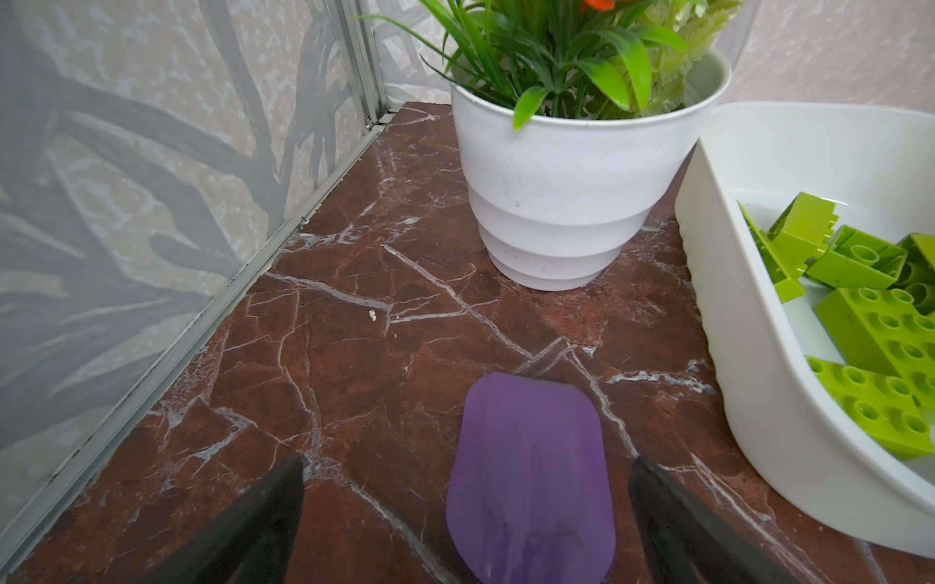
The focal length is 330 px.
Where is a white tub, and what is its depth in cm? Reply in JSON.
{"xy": [855, 155], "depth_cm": 23.0}
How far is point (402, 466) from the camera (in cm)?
16.2
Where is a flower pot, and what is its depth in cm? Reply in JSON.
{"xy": [566, 181], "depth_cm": 13.9}
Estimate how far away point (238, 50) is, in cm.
28.1
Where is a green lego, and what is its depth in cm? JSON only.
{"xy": [800, 234], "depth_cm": 19.4}
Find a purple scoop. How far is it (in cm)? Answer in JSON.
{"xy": [531, 514], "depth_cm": 12.6}
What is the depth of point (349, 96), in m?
0.420
